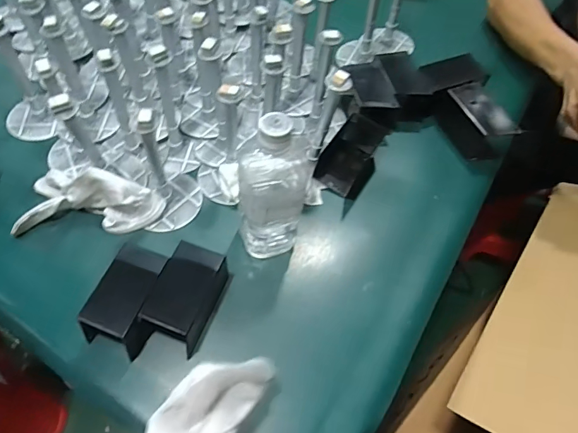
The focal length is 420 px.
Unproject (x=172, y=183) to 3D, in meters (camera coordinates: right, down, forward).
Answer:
(-0.159, -0.045, 0.560)

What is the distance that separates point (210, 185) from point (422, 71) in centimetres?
37.7

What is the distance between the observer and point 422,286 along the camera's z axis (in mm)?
520

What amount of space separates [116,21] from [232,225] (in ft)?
0.93

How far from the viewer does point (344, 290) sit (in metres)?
0.50

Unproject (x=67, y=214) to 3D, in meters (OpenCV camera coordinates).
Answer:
(-0.288, -0.003, 0.530)

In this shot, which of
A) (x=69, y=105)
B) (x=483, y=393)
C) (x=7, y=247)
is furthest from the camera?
(x=483, y=393)

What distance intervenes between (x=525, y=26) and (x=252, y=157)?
1.830 feet

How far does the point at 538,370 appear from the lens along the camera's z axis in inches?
22.40

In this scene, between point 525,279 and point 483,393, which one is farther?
point 525,279

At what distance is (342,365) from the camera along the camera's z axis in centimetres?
44.7

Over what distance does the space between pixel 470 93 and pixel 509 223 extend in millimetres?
676

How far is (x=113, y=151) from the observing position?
0.58 m

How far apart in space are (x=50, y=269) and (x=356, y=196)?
400 mm

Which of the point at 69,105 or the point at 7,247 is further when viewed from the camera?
the point at 7,247

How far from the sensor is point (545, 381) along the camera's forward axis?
560mm

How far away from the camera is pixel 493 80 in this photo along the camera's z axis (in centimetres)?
75.4

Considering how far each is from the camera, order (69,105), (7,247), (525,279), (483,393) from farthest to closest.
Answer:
(525,279) > (483,393) > (7,247) > (69,105)

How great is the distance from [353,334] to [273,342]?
3.47 inches

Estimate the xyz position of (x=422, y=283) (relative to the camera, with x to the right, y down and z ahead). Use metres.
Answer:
(0.162, 0.082, 0.521)

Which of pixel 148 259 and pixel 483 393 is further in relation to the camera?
pixel 483 393

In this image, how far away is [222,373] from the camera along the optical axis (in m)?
0.36

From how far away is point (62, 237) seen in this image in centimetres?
51.1
